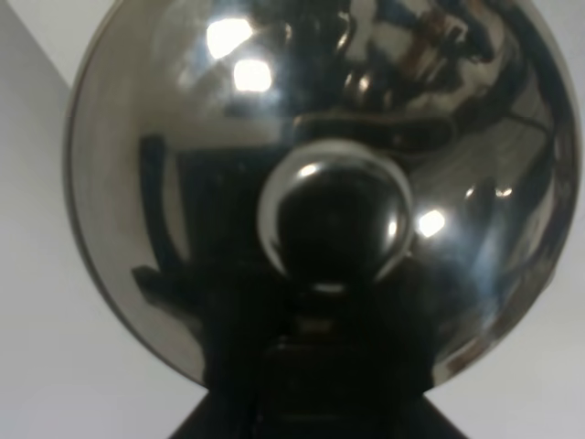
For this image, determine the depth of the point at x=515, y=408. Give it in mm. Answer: 409
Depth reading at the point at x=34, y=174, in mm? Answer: 352
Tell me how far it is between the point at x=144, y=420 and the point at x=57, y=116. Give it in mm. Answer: 208
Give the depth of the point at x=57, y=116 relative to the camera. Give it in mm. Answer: 362
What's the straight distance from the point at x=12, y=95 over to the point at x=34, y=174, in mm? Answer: 49
